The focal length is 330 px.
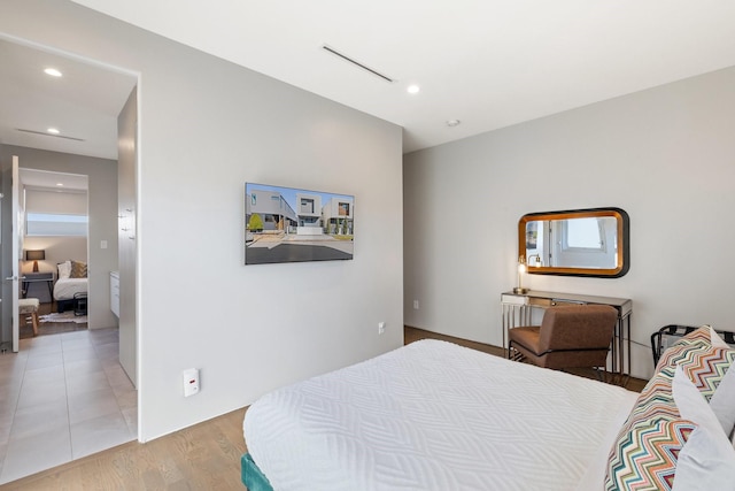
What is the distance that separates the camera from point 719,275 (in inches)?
106

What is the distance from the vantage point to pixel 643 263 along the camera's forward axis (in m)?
3.05

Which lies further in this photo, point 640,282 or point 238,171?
point 640,282

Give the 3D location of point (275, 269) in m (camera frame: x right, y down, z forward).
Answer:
(-0.78, 0.20, 2.78)

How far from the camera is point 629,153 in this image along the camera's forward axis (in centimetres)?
310

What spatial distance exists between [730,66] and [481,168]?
2141 mm

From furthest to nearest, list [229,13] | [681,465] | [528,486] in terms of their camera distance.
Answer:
1. [229,13]
2. [528,486]
3. [681,465]

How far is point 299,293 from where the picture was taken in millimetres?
2939

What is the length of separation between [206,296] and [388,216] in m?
2.06

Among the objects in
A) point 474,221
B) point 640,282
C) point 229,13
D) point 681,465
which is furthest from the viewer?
point 474,221

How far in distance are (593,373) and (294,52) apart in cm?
390

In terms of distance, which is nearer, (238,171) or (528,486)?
(528,486)

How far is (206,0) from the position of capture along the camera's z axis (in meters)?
1.89

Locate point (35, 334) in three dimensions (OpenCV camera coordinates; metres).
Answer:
(-4.38, 1.17, 4.38)

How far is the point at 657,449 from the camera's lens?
0.74 metres

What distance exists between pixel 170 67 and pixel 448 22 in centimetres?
186

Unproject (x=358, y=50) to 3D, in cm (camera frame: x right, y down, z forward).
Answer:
(-6, -140, 237)

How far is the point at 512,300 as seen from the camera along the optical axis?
11.5ft

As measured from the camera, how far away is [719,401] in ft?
3.15

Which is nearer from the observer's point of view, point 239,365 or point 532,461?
point 532,461

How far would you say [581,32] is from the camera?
2.17 m

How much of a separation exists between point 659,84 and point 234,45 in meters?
3.53

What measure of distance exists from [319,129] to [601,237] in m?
2.92
